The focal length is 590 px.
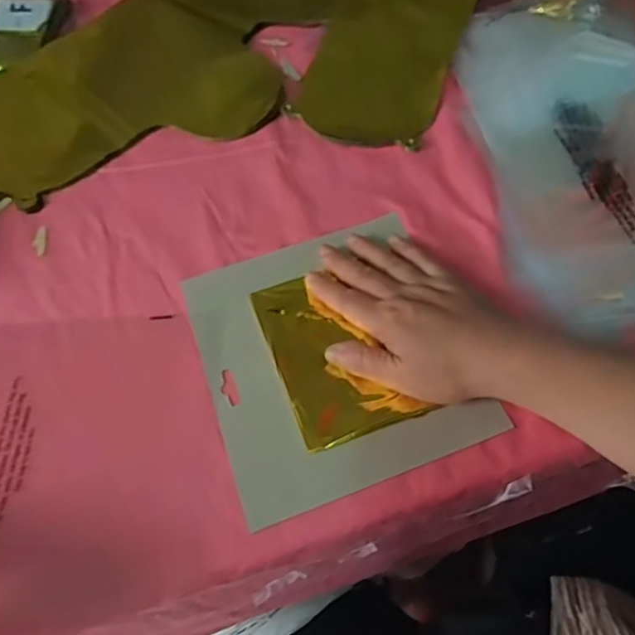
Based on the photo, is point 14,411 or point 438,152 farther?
point 438,152

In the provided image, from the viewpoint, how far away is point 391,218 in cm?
44.1

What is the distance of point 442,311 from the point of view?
35.5cm

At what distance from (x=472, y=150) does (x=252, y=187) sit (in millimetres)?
173

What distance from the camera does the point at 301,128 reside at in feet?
1.66

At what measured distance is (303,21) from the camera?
568 mm

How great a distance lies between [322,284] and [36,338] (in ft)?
0.64

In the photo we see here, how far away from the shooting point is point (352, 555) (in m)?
0.35

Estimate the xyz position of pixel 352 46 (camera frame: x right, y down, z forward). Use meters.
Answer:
(0.037, -0.231, 0.540)

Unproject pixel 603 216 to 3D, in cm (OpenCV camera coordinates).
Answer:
(20.1, -6.9, 39.2)

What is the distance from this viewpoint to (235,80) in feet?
1.78

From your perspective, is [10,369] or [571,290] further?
[10,369]

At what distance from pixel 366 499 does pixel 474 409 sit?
8.5 centimetres

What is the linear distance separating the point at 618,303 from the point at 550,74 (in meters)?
0.21

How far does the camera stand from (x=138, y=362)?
16.15 inches

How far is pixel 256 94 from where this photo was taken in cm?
53.3

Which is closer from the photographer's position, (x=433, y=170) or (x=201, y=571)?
(x=201, y=571)

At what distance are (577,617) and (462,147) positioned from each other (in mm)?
348

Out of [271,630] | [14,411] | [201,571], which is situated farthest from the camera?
[271,630]

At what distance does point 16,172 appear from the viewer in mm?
509

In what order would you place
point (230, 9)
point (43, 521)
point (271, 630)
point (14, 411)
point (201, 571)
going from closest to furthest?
1. point (201, 571)
2. point (43, 521)
3. point (14, 411)
4. point (271, 630)
5. point (230, 9)

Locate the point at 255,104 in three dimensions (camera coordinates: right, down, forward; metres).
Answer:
(-0.045, -0.175, 0.529)

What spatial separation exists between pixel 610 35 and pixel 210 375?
1.361ft
